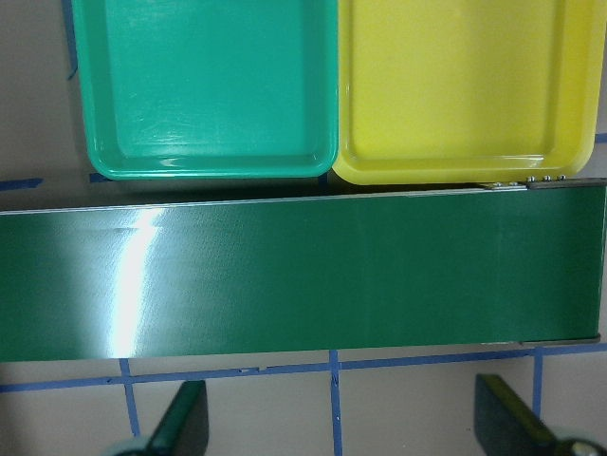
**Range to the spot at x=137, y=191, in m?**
0.47

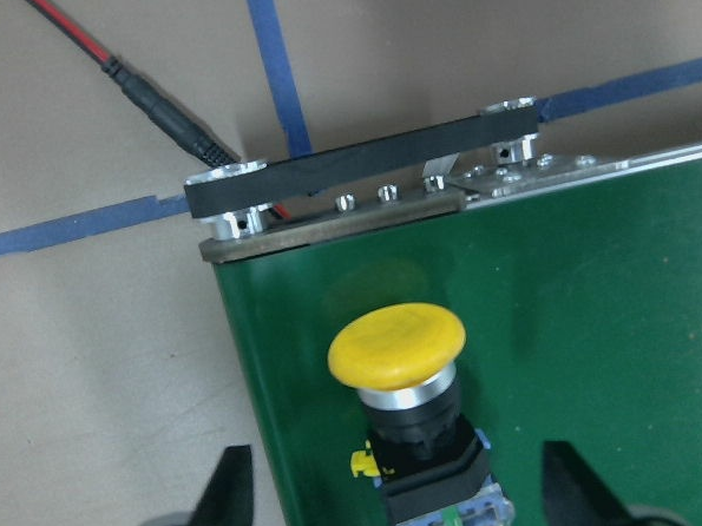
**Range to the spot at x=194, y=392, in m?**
0.25

